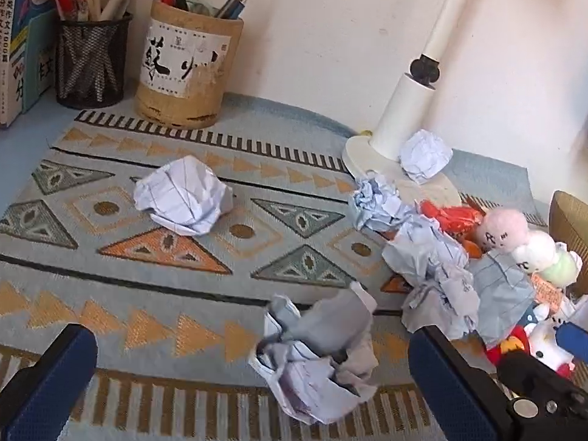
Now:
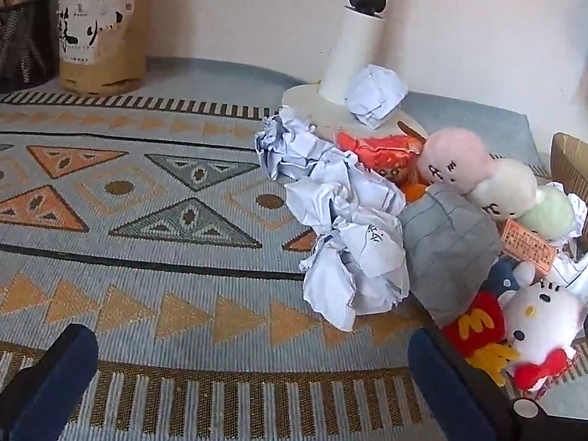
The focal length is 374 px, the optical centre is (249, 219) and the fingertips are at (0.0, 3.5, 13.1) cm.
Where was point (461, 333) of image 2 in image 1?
[502, 350]
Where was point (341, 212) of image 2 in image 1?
[436, 268]
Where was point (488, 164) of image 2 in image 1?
[526, 234]
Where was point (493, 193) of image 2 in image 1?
[527, 255]
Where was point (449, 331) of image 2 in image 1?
[494, 350]
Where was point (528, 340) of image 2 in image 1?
[545, 358]
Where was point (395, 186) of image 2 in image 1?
[460, 245]
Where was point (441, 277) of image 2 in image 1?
[494, 314]
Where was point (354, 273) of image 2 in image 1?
[450, 313]
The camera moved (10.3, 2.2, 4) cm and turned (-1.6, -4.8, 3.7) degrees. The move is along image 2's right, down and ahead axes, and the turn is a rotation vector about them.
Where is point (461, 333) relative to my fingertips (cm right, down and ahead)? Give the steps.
Match in image 1: (502, 350)
Lens distortion: too large to triangulate
Depth by eye ≈ 16.6 cm
Right of the camera ≈ 11.1 cm
Down from the camera ≈ 5.9 cm
Offset = (right, down, depth) - fingertips = (11.1, 5.9, 16.6) - (0.0, 3.5, 13.1) = (11.1, 2.4, 3.5) cm
Would the fingertips close on that exact spot? no
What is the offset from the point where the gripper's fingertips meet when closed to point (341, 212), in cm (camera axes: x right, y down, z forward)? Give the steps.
Match in image 1: (436, 268)
Lens distortion: too large to triangulate
Depth by eye ≈ 18.5 cm
Right of the camera = (x - centre x) × depth / focal length = (341 - 249) × 18.5 / 374 = 4.6 cm
Down from the camera = (y - centre y) × depth / focal length = (212 - 219) × 18.5 / 374 = -0.3 cm
Offset = (right, down, depth) - fingertips = (4.6, -0.3, 18.5) - (0.0, 3.5, 13.1) = (4.6, -3.8, 5.4) cm
Would the fingertips close on that exact spot? no
